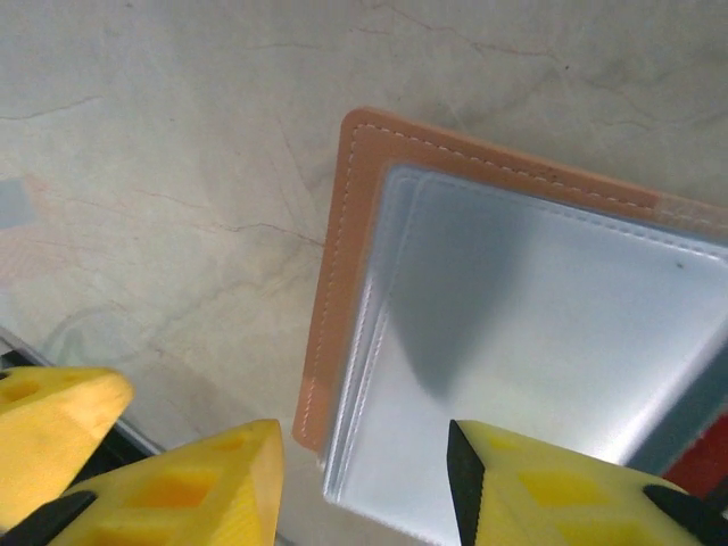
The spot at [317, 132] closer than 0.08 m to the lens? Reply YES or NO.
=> NO
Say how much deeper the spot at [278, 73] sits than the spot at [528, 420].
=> ~0.026 m
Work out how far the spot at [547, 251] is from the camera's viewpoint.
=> ~0.073 m
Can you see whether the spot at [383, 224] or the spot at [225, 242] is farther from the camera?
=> the spot at [225, 242]
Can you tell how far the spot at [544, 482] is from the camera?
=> ~0.069 m
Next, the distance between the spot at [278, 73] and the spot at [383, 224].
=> ~0.060 m
